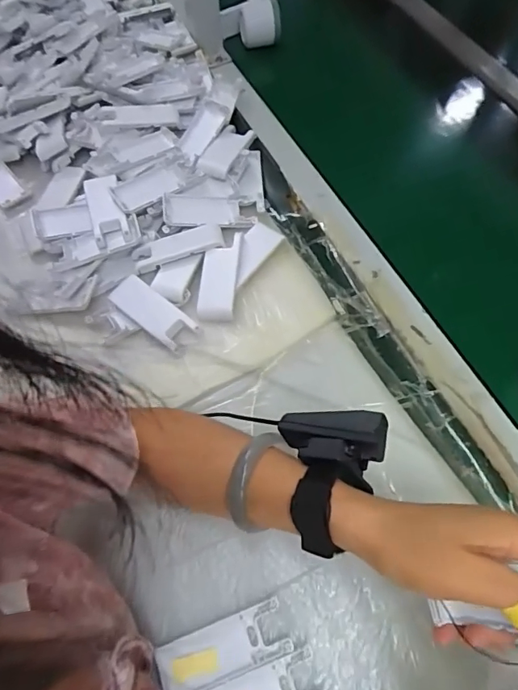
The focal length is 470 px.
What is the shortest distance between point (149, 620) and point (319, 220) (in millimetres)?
448

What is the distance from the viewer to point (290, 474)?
33.3 centimetres

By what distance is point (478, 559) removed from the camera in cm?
23.8

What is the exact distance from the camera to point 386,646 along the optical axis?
0.360m

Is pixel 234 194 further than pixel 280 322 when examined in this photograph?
Yes

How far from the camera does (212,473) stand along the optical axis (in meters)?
0.347

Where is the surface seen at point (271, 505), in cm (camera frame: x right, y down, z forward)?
(0.9, 11.5, 33.7)

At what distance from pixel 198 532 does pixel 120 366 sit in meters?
0.176

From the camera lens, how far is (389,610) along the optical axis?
37.2cm

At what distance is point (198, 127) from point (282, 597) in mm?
526

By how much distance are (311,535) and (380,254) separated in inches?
13.44

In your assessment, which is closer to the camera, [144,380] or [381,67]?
[144,380]

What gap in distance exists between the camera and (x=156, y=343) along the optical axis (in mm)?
483

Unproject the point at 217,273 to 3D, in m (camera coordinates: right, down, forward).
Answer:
(-0.044, -0.076, 0.504)

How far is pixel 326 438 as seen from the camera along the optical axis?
314 mm

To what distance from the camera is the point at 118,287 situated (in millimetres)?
504

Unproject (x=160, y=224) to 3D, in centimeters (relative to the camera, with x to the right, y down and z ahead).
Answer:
(-11.3, -13.9, 54.5)

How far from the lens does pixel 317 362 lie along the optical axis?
0.468 m

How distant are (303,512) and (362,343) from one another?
0.759 ft

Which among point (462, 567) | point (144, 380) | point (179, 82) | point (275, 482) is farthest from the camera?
point (179, 82)

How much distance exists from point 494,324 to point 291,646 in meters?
0.586

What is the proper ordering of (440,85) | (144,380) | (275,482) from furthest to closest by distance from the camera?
1. (440,85)
2. (144,380)
3. (275,482)

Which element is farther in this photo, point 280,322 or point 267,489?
point 280,322
